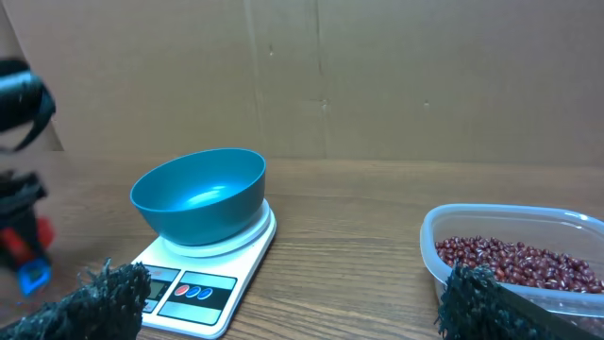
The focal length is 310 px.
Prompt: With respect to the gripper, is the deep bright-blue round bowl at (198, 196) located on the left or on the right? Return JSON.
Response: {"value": "left"}

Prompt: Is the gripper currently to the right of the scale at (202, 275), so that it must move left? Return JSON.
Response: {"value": true}

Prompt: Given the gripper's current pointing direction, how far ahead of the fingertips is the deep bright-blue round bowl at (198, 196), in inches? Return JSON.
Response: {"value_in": 12.7}

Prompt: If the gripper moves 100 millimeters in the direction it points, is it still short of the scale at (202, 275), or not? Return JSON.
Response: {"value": true}

